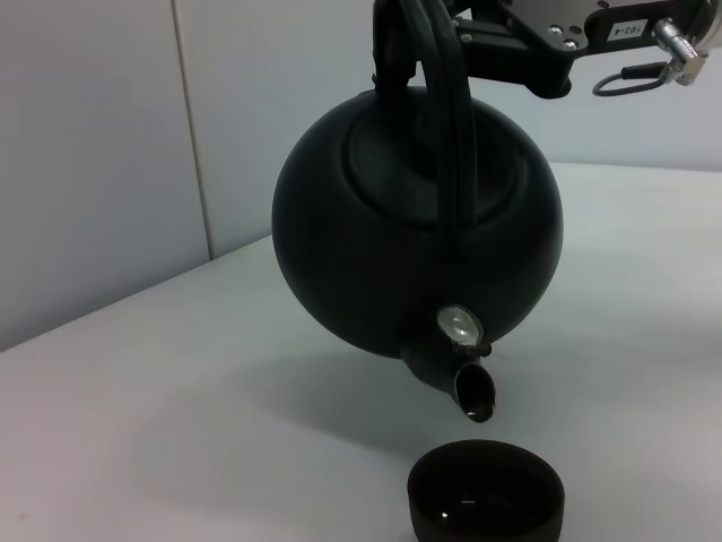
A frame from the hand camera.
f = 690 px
real distance the small black cup at (486, 492) to the surface at (327, 222) - 110 millimeters
the surface at (120, 470) camera distance - 300 millimeters
